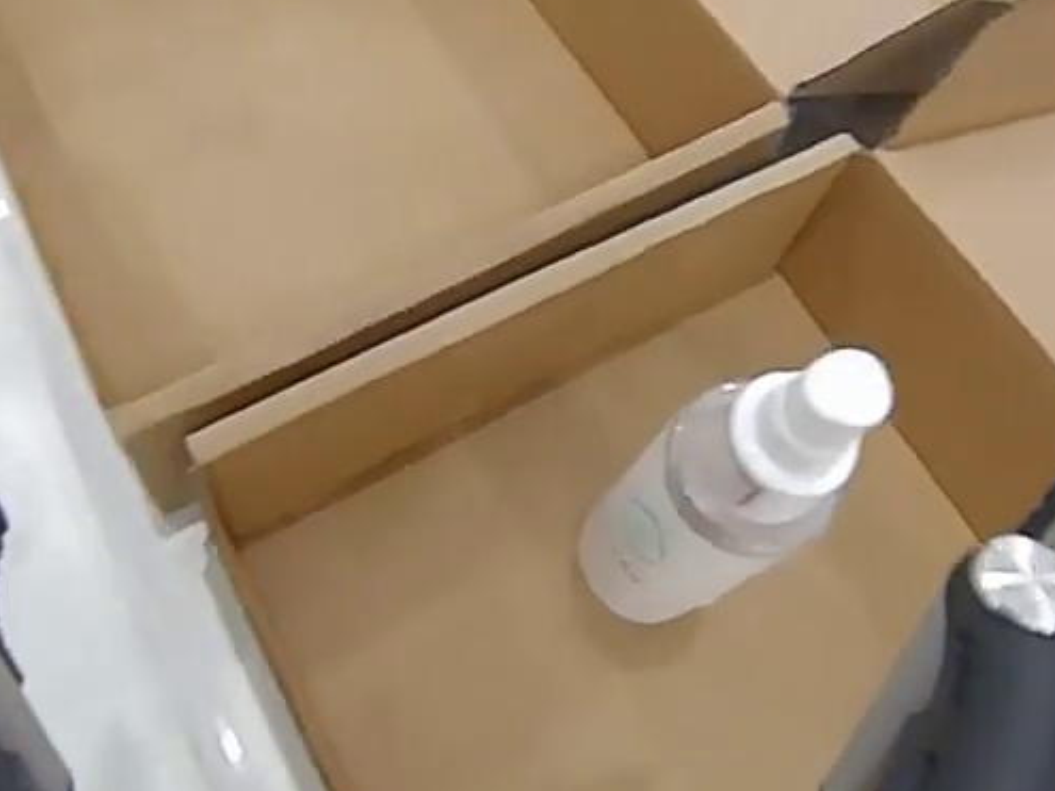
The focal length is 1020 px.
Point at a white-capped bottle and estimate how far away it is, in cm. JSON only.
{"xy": [744, 476], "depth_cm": 19.6}
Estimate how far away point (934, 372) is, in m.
0.308
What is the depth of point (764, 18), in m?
0.324
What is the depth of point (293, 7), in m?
0.379
